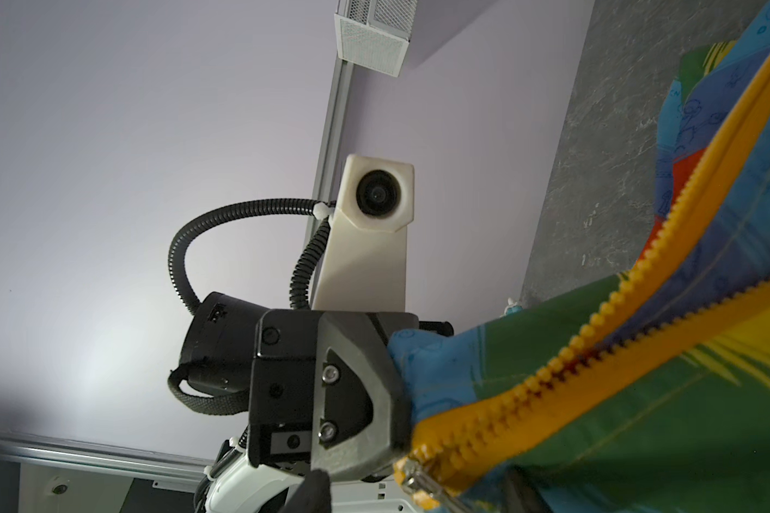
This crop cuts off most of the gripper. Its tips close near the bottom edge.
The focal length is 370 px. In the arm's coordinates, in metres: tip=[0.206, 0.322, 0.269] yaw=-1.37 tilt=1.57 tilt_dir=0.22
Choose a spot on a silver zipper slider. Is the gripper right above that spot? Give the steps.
Silver zipper slider: at (411, 469)
Going straight down, the gripper lands at: (410, 489)
Error right in the image ≈ 0.007 m
Error up in the image ≈ 0.001 m
Image right, in the arm's axes = (cos(yaw), sin(yaw)) = (cos(-1.37), sin(-1.37)) = (0.199, -0.980)
Image up, in the arm's axes = (-sin(yaw), cos(yaw)) = (0.980, 0.199)
Move = error right * image right + error up * image up = 0.007 * (0.199, -0.980) + 0.001 * (0.980, 0.199) = (0.002, -0.007) m
Goal = tip + move = (0.206, 0.322) + (0.002, -0.007) = (0.208, 0.315) m
Length of the move = sqrt(0.002^2 + (-0.007)^2) = 0.007 m
Lined up (within 0.02 m)? 0.007 < 0.02, so yes
